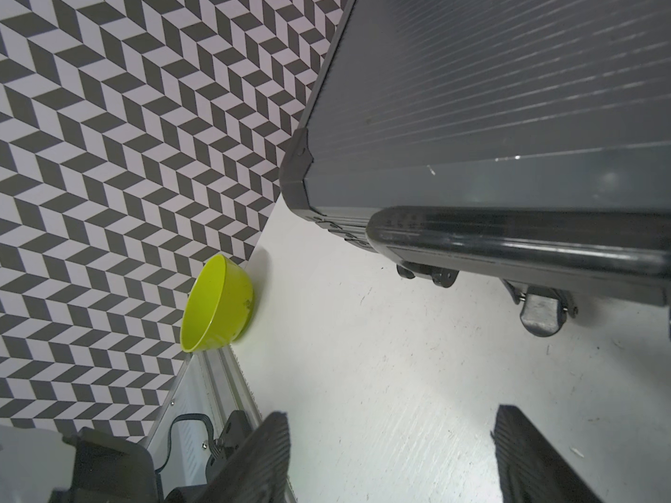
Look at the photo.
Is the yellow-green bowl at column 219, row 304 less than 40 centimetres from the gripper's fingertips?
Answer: yes
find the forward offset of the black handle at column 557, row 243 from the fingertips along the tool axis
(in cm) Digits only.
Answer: 1.0
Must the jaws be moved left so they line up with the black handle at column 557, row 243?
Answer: no
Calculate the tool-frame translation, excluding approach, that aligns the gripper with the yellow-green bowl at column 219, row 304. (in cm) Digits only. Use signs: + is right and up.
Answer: [-16.2, -13.3]
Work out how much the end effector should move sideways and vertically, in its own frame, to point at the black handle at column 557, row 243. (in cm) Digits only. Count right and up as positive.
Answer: [4.5, 5.1]
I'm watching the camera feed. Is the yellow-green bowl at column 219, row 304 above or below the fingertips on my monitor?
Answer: above
